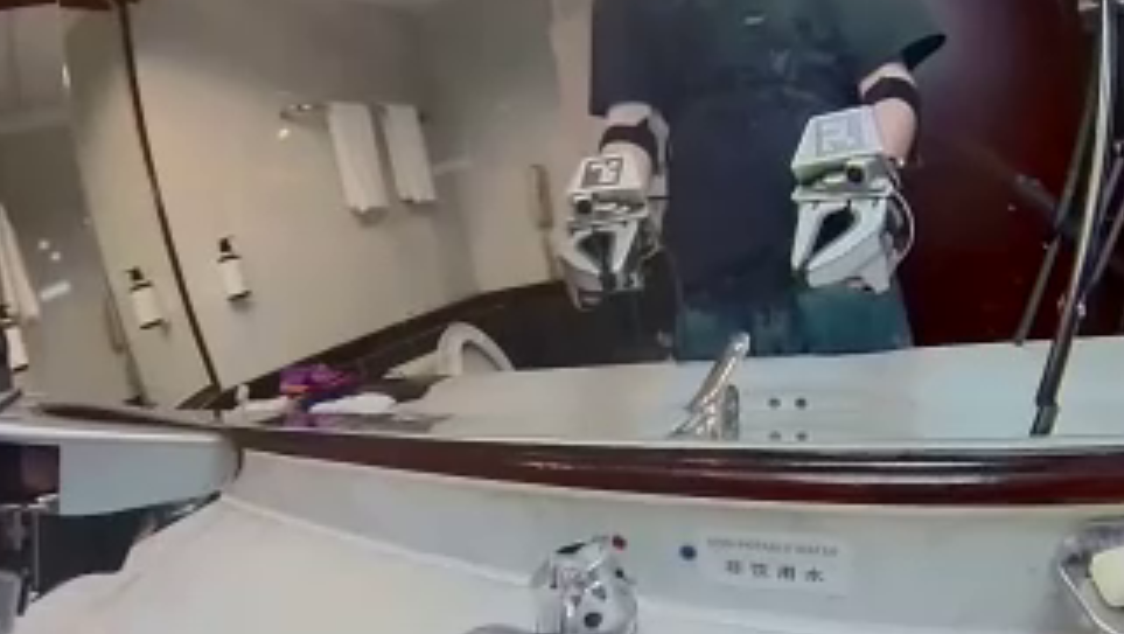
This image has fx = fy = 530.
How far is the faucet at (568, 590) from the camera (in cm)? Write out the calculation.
True size ≈ 5.1 cm
Edge pixels: (533, 590), (632, 590)
Apparent size = 632 - 533 = 99 px
Distance = focal length · true size / apparent size = 530 · 5.1 / 99 = 27.3 cm
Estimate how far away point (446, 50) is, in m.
1.867
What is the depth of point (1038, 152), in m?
1.018
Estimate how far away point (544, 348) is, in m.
2.122
